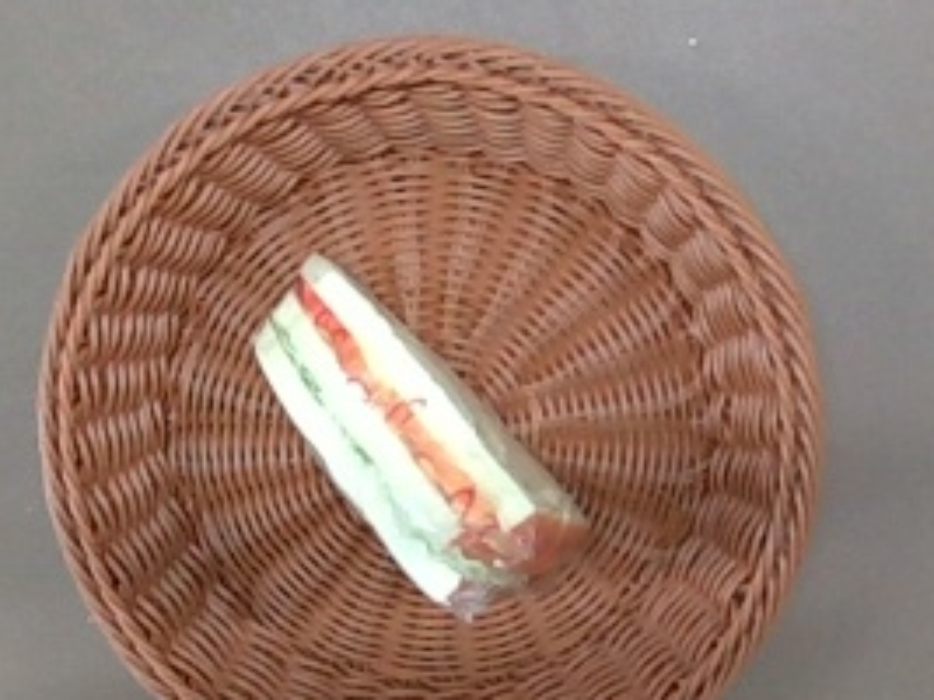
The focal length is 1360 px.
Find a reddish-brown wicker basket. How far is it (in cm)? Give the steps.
Location: (505, 201)
Edges: (43, 425), (820, 425)
Size in the image = 820 - 43 = 777 px
Real size ≈ 28.8 cm
Distance from the camera = focal length × real size / size in the image = 1360 × 28.8 / 777 = 50.4 cm
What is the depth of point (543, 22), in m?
0.524
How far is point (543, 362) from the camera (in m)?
0.540
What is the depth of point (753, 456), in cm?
52.6
